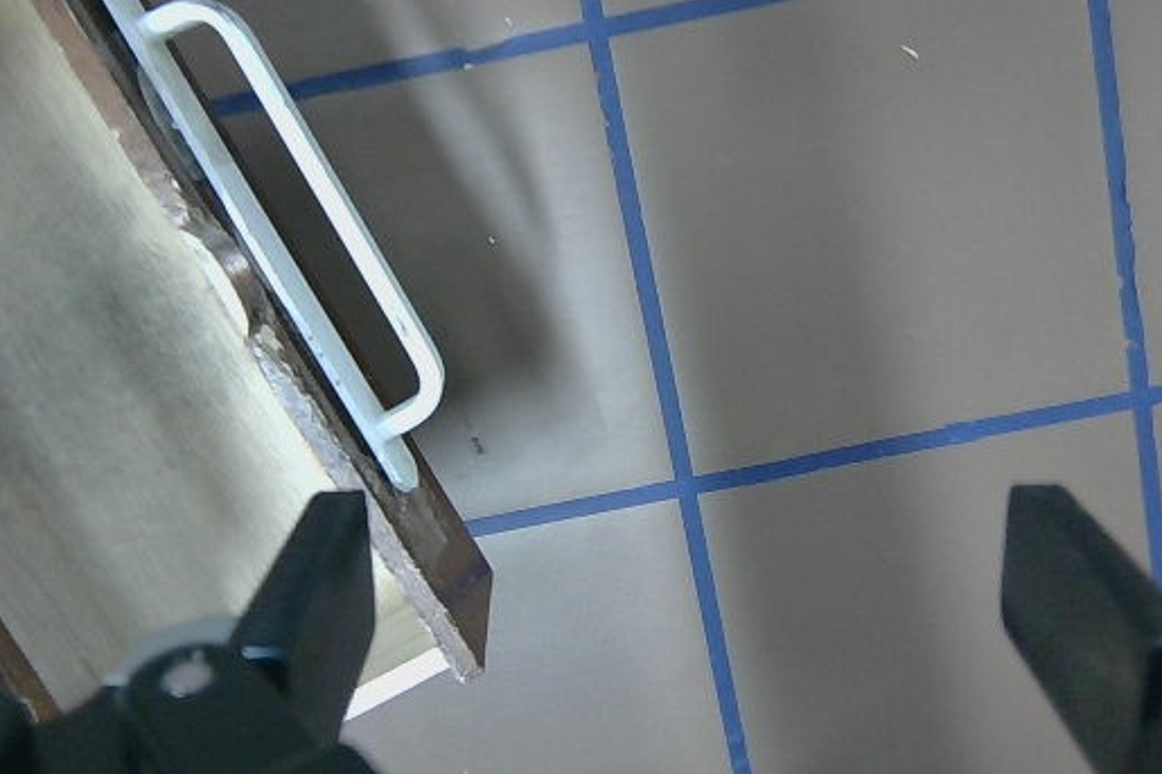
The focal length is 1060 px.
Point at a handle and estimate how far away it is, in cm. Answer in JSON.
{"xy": [145, 28], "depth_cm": 34.5}
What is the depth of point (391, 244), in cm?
52.1
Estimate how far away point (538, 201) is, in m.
0.52
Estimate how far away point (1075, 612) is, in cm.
12.2
